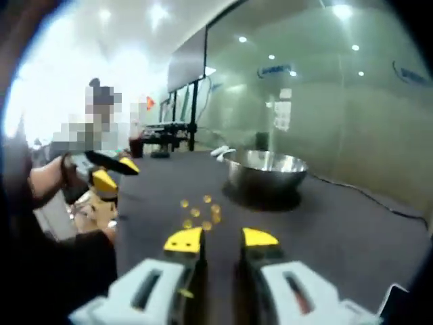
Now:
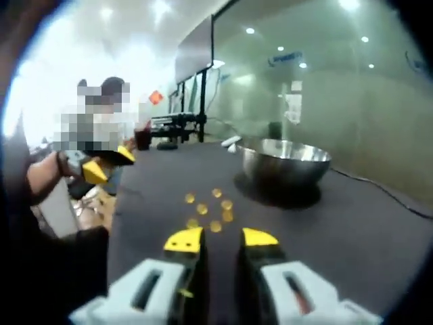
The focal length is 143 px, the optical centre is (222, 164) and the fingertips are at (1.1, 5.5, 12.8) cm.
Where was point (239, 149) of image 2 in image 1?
[226, 161]
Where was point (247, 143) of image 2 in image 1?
[234, 155]
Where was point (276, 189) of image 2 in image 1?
[260, 196]
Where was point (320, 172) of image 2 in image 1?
[297, 182]
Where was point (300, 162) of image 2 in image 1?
[280, 173]
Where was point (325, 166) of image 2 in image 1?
[302, 176]
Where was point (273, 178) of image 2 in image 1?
[256, 187]
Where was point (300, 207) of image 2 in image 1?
[281, 211]
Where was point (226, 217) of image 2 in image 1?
[215, 218]
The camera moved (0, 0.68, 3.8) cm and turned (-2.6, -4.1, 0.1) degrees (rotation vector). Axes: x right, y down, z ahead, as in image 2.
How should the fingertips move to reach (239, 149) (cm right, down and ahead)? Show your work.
Same point in image 1: (226, 161)
Lens distortion: small
With the camera's turn undone = (226, 161) rotated by (2.6, 4.1, -0.1) degrees = (236, 154)
Disparity in y = 154 - 149 = 5 px, too small to triangulate
Depth ≈ 24.5 cm
Right of the camera = (x - centre x) * depth / focal length = (239 - 222) * 24.5 / 143 = 2.9 cm
Down from the camera = (y - centre y) * depth / focal length = (149 - 164) * 24.5 / 143 = -2.6 cm
From the fingertips = (right, down, depth) - fingertips = (2.9, -2.6, 24.5) - (1.1, 5.5, 12.8) = (1.8, -8.1, 11.7) cm
Between the fingers? no
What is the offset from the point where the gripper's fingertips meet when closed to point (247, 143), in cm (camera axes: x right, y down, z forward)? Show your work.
Same point in image 1: (234, 155)
Lens distortion: small
With the camera's turn undone = (234, 155) rotated by (2.6, 4.1, -0.1) degrees = (244, 148)
Disparity in y = 148 - 143 = 5 px, too small to triangulate
Depth ≈ 33.8 cm
Right of the camera ≈ 6.2 cm
Down from the camera ≈ -5.0 cm
From the fingertips = (right, down, depth) - fingertips = (6.2, -5.0, 33.8) - (1.1, 5.5, 12.8) = (5.1, -10.5, 21.0) cm
Between the fingers? no
